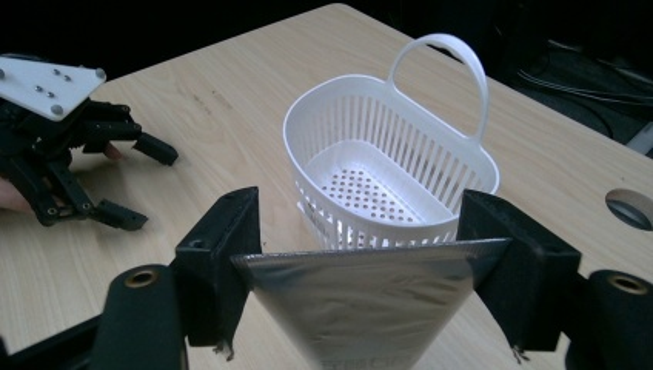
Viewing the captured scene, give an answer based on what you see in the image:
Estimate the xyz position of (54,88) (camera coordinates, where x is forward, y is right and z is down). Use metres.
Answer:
(0.237, -0.193, -0.068)

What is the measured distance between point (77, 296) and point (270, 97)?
29.3cm

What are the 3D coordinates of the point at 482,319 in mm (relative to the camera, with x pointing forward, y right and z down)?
(255, 120, 104)

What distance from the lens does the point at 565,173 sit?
34.7 centimetres

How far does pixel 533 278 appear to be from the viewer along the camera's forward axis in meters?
0.066

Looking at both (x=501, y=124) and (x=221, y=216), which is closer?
(x=221, y=216)

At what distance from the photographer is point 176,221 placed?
0.317 meters

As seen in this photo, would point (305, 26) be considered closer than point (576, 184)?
No

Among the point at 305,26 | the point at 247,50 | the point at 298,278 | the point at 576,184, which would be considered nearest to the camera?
the point at 298,278

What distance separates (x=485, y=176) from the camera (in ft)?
0.745

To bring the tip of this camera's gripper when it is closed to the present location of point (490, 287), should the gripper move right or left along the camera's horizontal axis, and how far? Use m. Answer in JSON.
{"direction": "right", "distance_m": 0.031}

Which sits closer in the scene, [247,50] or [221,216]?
[221,216]

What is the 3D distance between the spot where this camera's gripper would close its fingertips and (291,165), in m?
0.127

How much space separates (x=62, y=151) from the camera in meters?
0.276

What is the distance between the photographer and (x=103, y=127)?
30.9 centimetres

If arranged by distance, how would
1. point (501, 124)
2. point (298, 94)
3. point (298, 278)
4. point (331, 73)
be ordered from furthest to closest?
point (331, 73)
point (298, 94)
point (501, 124)
point (298, 278)

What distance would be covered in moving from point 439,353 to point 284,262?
0.224 meters

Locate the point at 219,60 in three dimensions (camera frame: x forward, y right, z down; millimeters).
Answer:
(494, -158, -183)

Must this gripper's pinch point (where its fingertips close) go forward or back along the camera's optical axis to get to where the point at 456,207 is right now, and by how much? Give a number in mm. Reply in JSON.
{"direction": "forward", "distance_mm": 157}

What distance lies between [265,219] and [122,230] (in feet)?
0.437

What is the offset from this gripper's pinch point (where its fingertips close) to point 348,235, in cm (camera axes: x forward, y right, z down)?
(11.0, 0.6, 2.7)

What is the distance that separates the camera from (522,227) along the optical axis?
74mm

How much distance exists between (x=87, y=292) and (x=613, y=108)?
1.882m

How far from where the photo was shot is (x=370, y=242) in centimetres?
21.8

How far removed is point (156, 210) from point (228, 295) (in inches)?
11.48

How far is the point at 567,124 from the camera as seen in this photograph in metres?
0.396

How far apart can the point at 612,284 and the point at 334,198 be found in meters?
0.271
